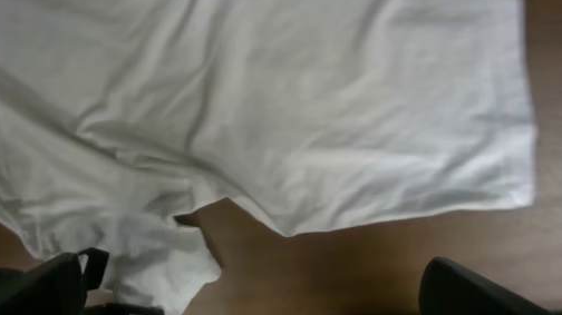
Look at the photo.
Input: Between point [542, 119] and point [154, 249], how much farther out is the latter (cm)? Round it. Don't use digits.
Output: Twelve centimetres.
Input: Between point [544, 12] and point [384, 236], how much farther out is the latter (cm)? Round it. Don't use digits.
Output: Nine centimetres.
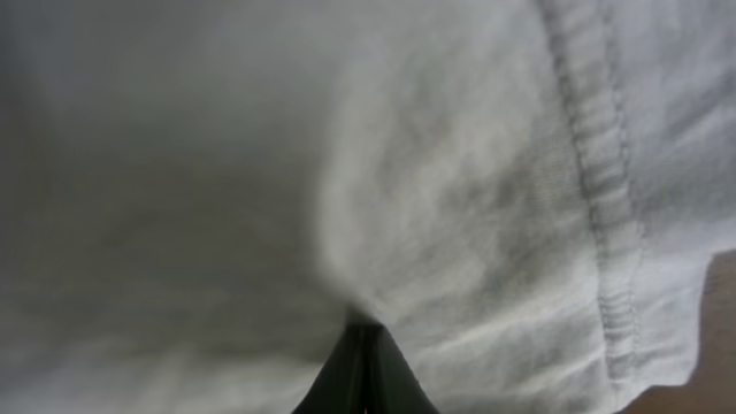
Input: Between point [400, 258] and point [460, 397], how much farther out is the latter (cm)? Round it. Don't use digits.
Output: Three centimetres.
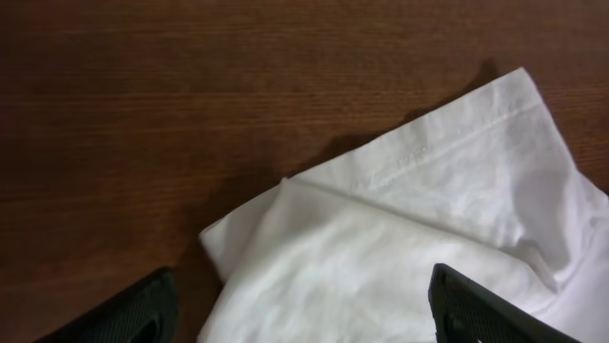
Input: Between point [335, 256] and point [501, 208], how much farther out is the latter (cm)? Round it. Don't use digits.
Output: Three centimetres.
